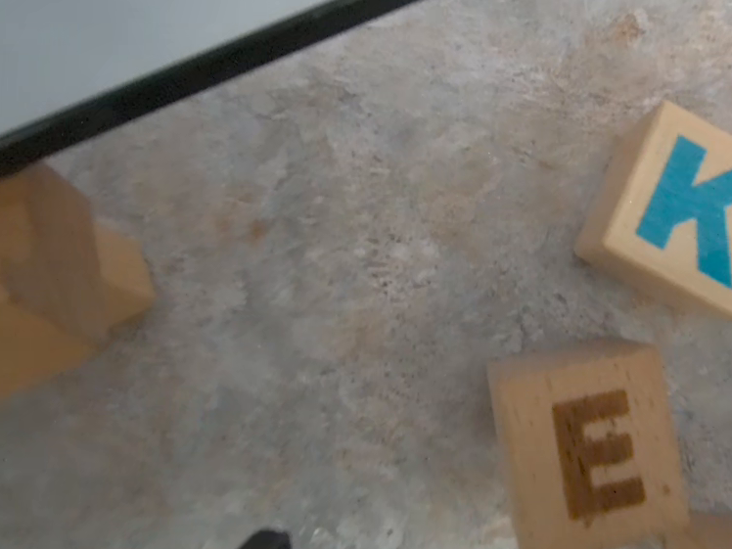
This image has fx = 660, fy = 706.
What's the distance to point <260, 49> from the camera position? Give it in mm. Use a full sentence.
Seen from the camera, point <260, 49> lies at a depth of 98 millimeters.
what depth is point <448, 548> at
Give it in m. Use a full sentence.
The z-distance from the camera to point <448, 548> is 0.145 meters.
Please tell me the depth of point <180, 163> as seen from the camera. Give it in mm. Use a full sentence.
The distance from the camera to point <180, 163> is 154 millimeters.
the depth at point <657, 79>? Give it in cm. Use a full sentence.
From the lens, point <657, 79> is about 13.9 centimeters away.
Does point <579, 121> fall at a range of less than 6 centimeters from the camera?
no
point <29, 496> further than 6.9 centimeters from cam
yes
